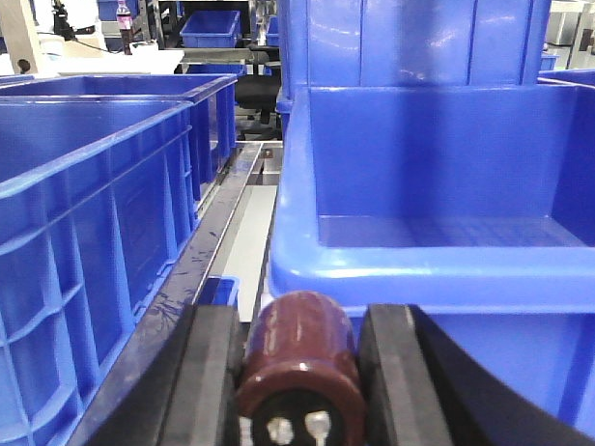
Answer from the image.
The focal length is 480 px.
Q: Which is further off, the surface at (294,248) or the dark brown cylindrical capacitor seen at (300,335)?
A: the surface at (294,248)
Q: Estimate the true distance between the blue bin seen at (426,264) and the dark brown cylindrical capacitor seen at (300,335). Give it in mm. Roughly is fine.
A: 61 millimetres
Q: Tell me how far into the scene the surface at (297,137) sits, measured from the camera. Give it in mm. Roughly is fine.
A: 295 millimetres
